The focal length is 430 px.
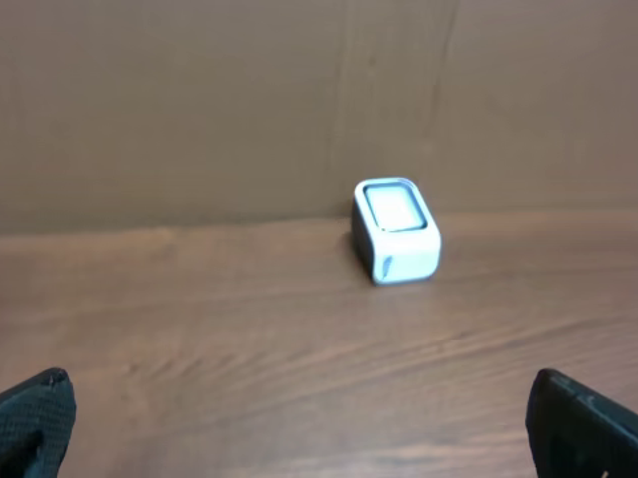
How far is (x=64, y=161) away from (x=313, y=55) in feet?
1.188

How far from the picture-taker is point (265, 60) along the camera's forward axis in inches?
21.35

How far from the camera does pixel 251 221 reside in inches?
25.78

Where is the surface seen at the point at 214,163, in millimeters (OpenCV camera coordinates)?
(-149, -107, 608)

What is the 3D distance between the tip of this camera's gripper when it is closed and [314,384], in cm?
34.8

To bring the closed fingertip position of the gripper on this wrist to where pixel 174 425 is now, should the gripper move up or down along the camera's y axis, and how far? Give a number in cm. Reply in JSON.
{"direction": "down", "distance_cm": 13.3}

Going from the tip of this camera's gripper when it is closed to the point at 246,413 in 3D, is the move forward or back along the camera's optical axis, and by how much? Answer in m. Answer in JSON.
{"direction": "forward", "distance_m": 0.298}

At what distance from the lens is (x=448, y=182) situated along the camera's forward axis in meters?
0.699

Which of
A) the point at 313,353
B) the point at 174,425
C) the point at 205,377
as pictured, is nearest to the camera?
the point at 174,425

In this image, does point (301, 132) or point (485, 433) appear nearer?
point (485, 433)

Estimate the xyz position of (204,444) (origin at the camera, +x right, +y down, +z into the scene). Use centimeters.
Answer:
(-10.0, 17.8, 36.5)

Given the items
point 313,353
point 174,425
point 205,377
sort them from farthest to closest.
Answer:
point 313,353 > point 205,377 > point 174,425

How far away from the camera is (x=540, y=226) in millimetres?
707

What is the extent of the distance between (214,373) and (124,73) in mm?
379

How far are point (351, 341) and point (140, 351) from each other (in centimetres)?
22.5

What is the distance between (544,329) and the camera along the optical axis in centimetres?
51.6

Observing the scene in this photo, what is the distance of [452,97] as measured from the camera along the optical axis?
2.032 feet

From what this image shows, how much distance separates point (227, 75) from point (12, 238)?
14.80 inches

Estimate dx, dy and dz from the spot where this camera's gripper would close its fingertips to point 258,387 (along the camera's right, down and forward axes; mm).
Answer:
(-53, 110, 322)

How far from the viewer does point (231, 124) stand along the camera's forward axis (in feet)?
1.905

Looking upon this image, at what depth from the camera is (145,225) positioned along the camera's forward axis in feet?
2.054

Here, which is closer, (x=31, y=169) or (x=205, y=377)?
(x=205, y=377)

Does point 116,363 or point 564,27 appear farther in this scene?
point 564,27

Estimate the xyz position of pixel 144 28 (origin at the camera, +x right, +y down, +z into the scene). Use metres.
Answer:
(-0.207, -0.249, 0.497)

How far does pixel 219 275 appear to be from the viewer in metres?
0.547

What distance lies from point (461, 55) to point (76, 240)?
23.00 inches

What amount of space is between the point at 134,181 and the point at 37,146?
129 mm
